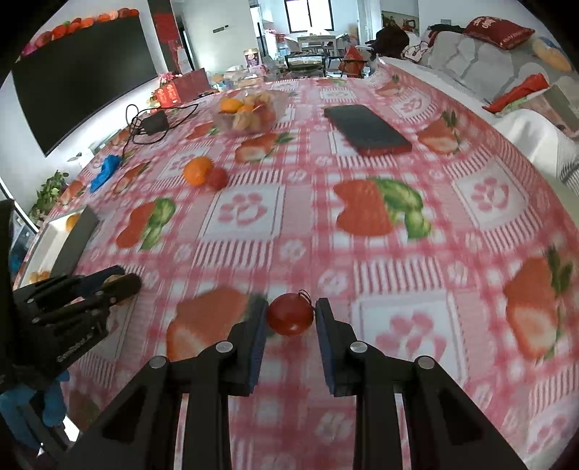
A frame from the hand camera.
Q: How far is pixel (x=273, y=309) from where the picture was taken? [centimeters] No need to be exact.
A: 11 centimeters from the camera.
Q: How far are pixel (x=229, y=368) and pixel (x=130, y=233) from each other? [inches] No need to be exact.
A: Roughly 9 inches.
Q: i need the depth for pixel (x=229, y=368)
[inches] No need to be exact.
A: Looks like 3 inches.
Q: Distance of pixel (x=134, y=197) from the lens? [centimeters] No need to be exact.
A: Pixel (x=134, y=197) sits about 26 centimeters away.
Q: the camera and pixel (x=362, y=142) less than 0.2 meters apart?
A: No
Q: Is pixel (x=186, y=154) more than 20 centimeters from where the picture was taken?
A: Yes
